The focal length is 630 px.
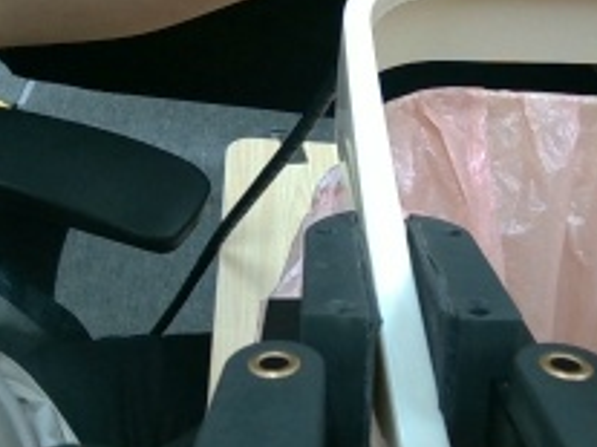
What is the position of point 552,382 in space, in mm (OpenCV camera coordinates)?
(27, 17, 65)

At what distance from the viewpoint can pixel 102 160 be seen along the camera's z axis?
49.2 centimetres

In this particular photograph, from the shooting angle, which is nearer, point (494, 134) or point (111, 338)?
point (494, 134)

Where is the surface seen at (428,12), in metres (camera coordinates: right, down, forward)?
(0.037, -0.060, 0.177)

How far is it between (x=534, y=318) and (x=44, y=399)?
0.37 meters

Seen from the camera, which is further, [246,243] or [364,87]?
[246,243]

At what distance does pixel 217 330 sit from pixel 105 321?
30.94 inches

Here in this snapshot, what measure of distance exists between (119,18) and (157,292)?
98.2cm

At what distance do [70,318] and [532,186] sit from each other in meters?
0.49

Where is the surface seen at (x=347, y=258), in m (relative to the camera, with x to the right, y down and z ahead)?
(0.007, 0.005, 0.091)

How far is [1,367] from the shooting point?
462 millimetres

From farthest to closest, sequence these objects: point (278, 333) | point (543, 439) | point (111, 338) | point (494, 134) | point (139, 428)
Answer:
point (111, 338) → point (139, 428) → point (494, 134) → point (278, 333) → point (543, 439)

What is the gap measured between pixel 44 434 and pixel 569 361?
0.43 meters

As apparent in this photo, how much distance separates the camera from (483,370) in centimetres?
7.4

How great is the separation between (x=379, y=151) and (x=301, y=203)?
479 mm

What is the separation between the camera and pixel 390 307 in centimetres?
8.7

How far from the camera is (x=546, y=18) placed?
7.02 inches

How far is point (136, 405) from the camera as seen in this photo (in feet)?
1.70

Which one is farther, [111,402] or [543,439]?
[111,402]

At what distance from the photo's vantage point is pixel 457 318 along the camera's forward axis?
7.4 cm

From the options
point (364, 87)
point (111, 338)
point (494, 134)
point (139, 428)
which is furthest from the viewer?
point (111, 338)

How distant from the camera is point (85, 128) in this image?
1.683 feet

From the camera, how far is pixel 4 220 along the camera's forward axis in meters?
0.51
